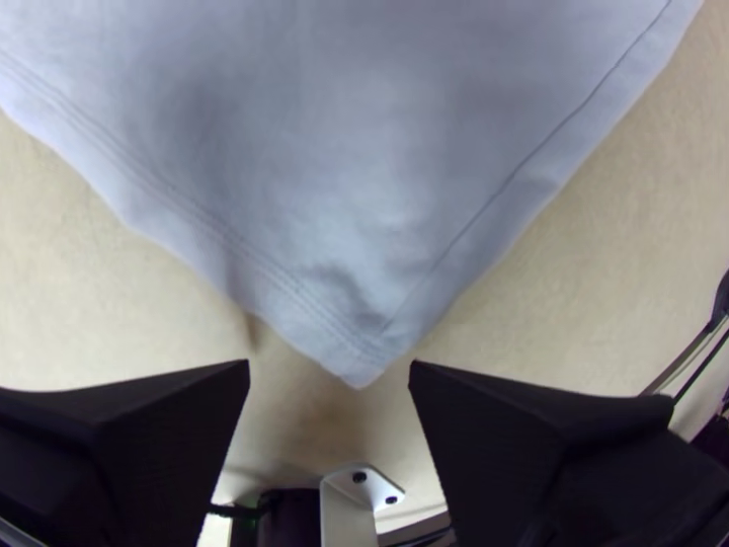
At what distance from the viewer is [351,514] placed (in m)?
0.163

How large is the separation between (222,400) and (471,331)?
0.297ft

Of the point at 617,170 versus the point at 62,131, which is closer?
the point at 62,131

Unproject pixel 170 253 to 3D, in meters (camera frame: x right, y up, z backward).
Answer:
(-0.060, 0.006, -0.097)

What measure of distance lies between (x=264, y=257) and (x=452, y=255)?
5.9 cm

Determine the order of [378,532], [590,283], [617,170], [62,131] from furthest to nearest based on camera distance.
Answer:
[378,532]
[590,283]
[617,170]
[62,131]

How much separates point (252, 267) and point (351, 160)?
44 mm

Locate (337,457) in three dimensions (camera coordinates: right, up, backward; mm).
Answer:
(-12, -90, -155)

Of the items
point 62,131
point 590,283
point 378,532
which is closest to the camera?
point 62,131

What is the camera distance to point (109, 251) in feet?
0.304

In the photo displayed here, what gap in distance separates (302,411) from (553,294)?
0.113 meters

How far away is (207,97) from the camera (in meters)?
0.078

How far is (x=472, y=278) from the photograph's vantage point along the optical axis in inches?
4.58

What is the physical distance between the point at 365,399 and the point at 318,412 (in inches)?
0.81

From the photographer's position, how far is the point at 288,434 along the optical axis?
142 mm

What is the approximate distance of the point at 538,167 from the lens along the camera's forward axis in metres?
0.101

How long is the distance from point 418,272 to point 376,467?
0.115m

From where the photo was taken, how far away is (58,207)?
82 millimetres

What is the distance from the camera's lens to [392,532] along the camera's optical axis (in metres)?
0.214

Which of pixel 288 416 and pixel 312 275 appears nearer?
pixel 312 275

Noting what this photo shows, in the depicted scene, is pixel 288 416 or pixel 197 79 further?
pixel 288 416

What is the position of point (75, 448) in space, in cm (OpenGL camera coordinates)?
(-4.1, -2.5, -3.2)

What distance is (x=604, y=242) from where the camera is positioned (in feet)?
0.389
